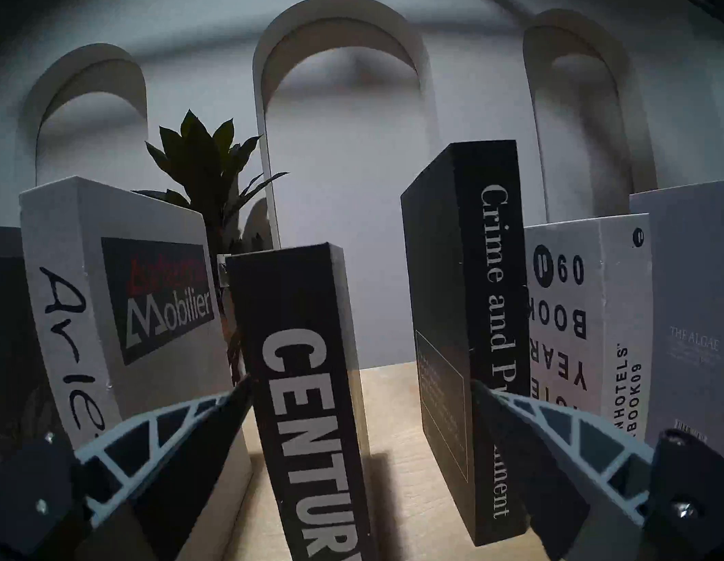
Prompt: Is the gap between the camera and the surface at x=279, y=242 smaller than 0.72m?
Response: no

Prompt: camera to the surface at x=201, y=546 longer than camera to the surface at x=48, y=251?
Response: yes

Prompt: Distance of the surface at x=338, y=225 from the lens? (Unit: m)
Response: approximately 1.65m

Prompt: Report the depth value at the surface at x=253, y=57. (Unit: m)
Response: approximately 1.38m

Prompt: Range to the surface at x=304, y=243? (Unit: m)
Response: approximately 1.64m

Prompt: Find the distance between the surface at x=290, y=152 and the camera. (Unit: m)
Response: approximately 1.61m

